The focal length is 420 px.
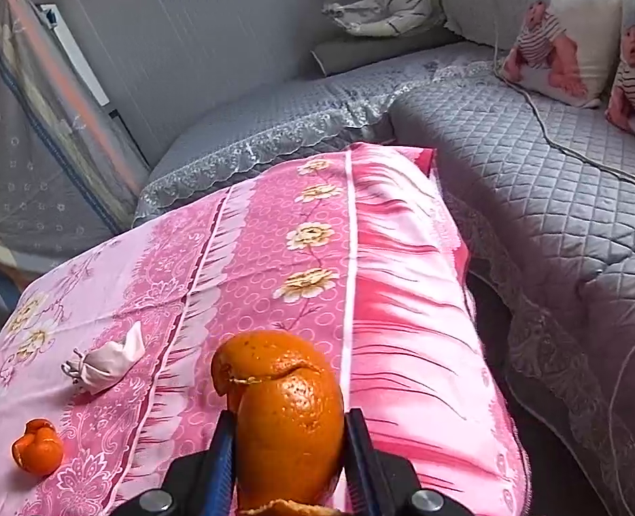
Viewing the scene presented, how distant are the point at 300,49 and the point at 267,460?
231.0cm

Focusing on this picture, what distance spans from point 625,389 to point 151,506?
0.489 metres

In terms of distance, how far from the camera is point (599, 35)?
0.744m

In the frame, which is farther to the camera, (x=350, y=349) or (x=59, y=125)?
(x=59, y=125)

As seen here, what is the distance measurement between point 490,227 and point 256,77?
6.046 ft

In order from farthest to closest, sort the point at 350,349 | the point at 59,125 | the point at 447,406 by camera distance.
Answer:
the point at 59,125 > the point at 350,349 > the point at 447,406

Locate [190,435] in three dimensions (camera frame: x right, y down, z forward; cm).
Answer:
(-9.4, 13.0, 27.9)

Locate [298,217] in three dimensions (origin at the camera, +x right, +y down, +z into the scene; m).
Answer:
(-0.021, -0.046, 0.465)

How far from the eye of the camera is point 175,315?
0.421 meters

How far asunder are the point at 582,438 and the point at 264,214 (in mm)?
525

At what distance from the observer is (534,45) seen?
92.8 cm

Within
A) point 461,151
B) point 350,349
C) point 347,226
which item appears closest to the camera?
point 350,349

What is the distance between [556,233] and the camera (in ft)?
1.674

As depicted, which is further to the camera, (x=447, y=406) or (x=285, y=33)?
(x=285, y=33)

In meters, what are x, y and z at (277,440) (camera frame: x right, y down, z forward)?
(-0.010, 0.045, 0.097)

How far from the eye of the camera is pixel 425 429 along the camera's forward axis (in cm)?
24.1

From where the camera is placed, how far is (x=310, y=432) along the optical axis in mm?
99

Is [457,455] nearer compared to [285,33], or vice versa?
[457,455]

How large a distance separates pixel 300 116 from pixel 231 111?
69.9 cm

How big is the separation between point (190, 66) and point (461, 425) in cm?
228.7

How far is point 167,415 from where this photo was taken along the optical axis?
30.8 centimetres

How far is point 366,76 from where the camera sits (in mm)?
1624

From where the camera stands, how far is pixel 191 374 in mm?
334
